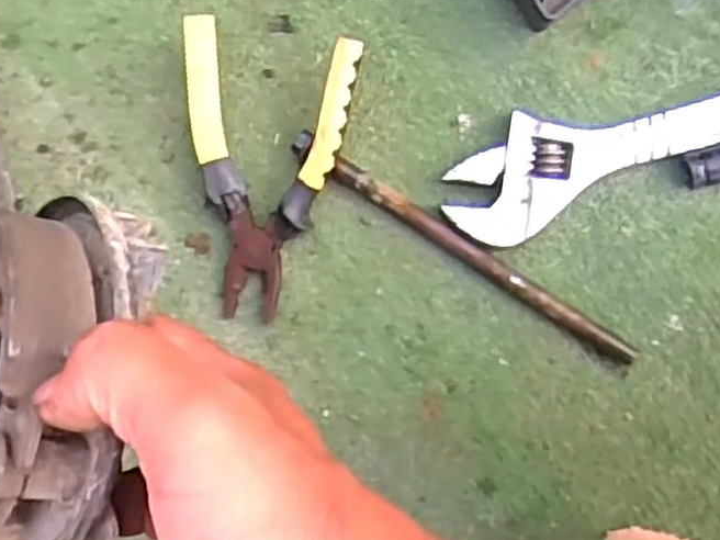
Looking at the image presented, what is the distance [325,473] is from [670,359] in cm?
33.1

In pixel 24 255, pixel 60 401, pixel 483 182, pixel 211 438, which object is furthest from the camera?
pixel 483 182

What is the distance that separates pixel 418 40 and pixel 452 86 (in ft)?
0.112

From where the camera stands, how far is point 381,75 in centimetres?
51.6

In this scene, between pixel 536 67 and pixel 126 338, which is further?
pixel 536 67

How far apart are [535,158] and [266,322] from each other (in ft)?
0.599

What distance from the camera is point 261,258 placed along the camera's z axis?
1.673 feet

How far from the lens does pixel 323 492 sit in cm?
21.0

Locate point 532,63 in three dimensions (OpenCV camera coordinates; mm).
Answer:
(99, -118, 501)

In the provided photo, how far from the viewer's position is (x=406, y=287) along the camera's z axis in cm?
51.4

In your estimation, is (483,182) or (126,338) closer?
(126,338)

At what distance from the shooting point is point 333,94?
48.4 cm

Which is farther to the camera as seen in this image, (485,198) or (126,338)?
(485,198)

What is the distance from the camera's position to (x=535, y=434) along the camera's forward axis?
505 millimetres

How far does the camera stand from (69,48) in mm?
540

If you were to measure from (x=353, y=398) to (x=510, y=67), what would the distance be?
0.700 feet

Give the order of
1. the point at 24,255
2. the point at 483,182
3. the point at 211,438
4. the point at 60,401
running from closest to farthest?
the point at 211,438 < the point at 60,401 < the point at 24,255 < the point at 483,182

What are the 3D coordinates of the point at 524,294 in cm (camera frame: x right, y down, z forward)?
(9.2, 1.4, 49.4)

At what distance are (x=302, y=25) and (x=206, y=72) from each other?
6.8 centimetres

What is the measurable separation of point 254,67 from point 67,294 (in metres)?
0.305

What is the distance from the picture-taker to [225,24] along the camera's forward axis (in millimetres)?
529

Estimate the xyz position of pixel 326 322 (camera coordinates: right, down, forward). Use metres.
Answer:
(-0.020, 0.031, 0.523)

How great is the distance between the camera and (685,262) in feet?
1.601
